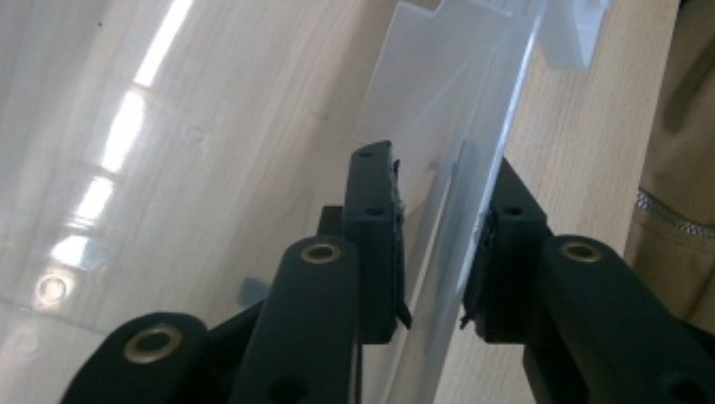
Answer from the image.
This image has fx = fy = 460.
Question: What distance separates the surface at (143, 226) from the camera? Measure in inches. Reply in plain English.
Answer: The distance from the camera to the surface at (143, 226) is 6.3 in.

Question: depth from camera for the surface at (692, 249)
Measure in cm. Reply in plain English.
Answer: From where the picture was taken, the surface at (692, 249) is about 20.5 cm away.

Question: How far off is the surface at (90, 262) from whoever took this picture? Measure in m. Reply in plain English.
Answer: The z-distance from the camera to the surface at (90, 262) is 0.157 m.

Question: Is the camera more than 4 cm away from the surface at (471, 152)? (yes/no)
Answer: Yes.

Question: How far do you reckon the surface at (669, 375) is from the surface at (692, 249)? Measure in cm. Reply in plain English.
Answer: The 3D distance between the surface at (669, 375) and the surface at (692, 249) comes to 21.0 cm.

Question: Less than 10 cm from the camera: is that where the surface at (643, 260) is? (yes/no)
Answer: No.

